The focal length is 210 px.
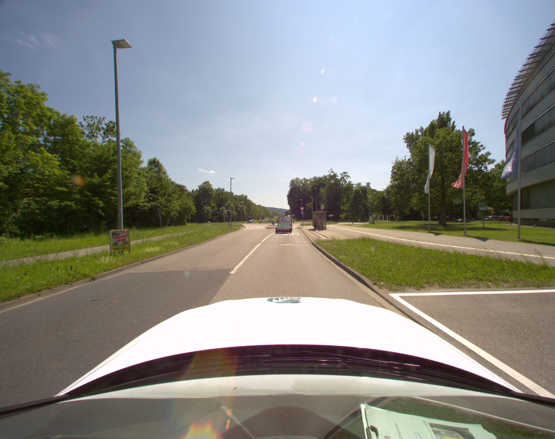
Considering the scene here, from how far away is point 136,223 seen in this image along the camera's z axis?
26.4 m

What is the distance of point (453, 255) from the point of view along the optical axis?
678 centimetres

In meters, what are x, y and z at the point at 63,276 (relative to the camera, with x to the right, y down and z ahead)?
(-5.54, 1.45, 5.27)

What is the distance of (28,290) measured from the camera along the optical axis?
4422 mm

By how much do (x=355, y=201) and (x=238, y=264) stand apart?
2819 inches

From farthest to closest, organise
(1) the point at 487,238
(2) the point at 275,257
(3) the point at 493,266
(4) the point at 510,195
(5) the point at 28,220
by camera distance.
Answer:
1. (4) the point at 510,195
2. (5) the point at 28,220
3. (1) the point at 487,238
4. (2) the point at 275,257
5. (3) the point at 493,266

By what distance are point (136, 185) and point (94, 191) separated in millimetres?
3848

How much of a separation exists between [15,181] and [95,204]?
5291 mm

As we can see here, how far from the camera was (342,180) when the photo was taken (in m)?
79.6

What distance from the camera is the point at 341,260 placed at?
22.6 ft

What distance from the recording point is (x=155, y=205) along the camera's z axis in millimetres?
26763

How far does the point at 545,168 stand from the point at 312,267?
29601 mm

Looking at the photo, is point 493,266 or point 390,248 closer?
point 493,266

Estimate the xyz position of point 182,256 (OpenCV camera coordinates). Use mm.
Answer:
(-4420, 1677, 9250)

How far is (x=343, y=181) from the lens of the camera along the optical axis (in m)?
78.9

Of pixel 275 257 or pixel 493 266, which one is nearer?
pixel 493 266

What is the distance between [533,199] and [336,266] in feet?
110

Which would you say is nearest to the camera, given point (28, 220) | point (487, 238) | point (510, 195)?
point (487, 238)

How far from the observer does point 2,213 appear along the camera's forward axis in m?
13.5

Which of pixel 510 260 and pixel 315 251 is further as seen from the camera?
pixel 315 251

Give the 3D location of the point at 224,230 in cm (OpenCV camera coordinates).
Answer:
(-753, 159, 2768)

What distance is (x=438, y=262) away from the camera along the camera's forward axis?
20.1 feet

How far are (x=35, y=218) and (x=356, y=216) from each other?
238 ft
